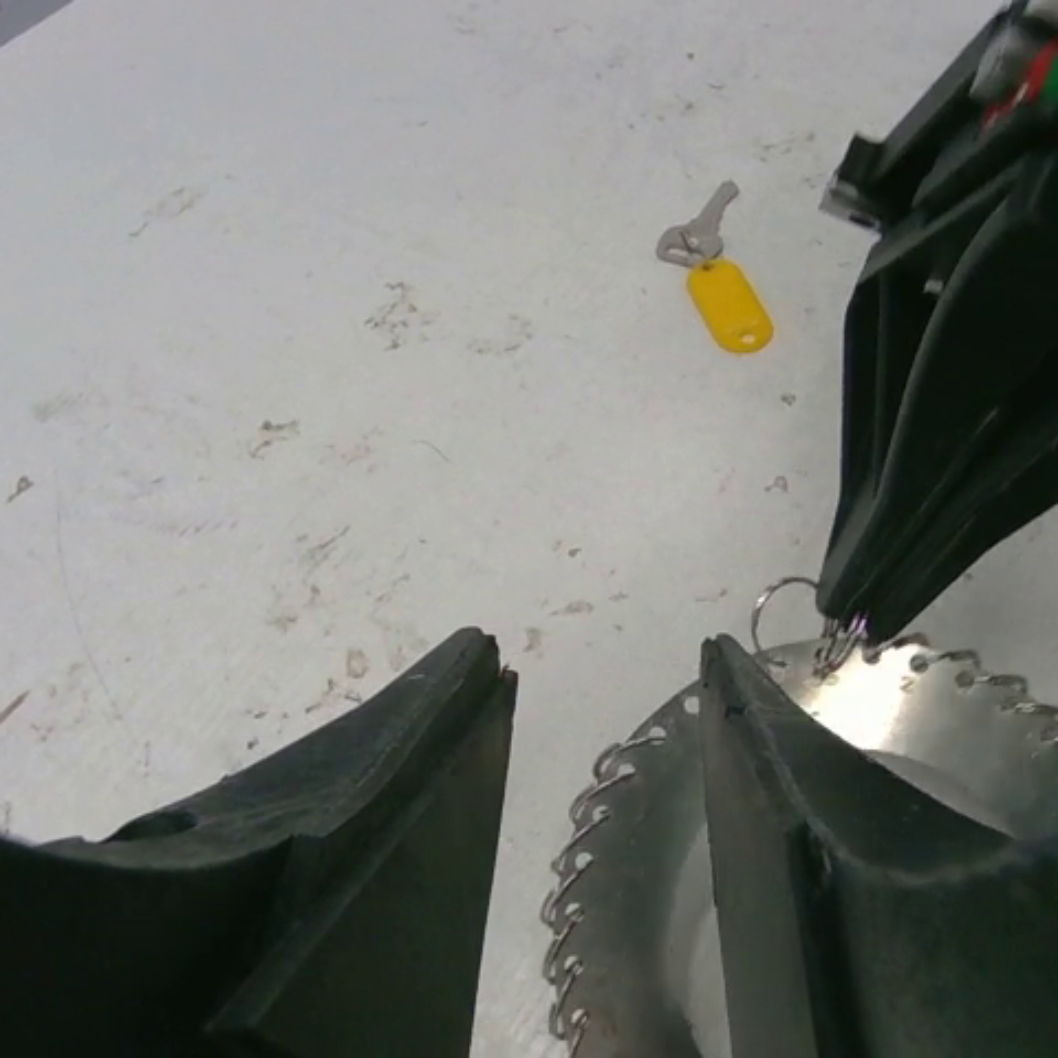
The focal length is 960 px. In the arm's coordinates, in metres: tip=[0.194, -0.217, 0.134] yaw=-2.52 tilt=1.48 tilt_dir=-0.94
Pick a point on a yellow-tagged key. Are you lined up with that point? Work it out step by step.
Yellow-tagged key: at (721, 292)
Where the gripper would land if it went straight down: (646, 840)
Offset right in the image ≈ 0.028 m
Offset up in the image ≈ 0.212 m
Image right, in the arm's axes = (cos(yaw), sin(yaw)) = (cos(-2.52), sin(-2.52)) = (-0.813, -0.582)
Image up, in the arm's axes = (-sin(yaw), cos(yaw)) = (0.582, -0.813)
Move = offset right × image right + offset up × image up = 0.028 × (-0.813, -0.582) + 0.212 × (0.582, -0.813) = (0.101, -0.189) m
Target = tip + move = (0.194, -0.217) + (0.101, -0.189) = (0.295, -0.406) m
Length of the move = √(0.101² + (-0.189)²) = 0.214 m
Lined up (within 0.02 m)? 0.214 ≥ 0.02, so no
